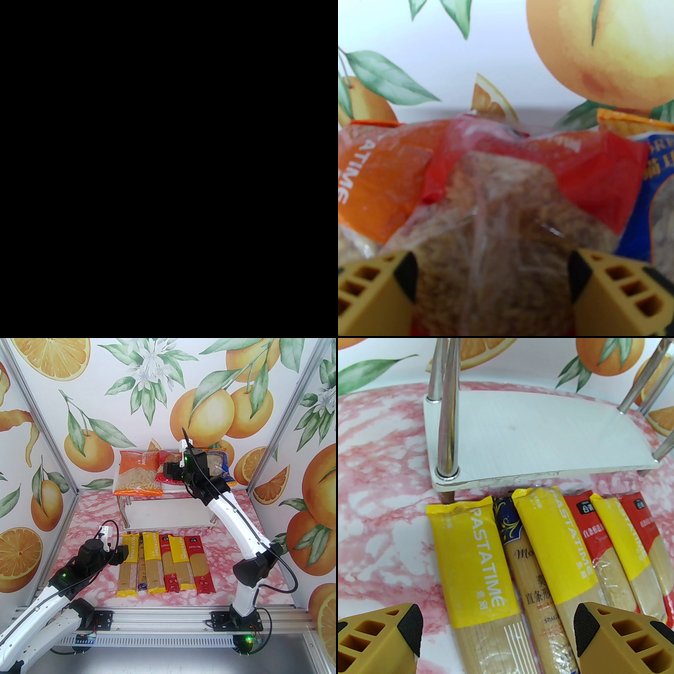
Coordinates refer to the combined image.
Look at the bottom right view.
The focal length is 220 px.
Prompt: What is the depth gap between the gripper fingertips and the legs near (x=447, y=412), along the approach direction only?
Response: 12.9cm

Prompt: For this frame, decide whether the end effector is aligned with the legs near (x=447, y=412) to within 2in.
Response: No

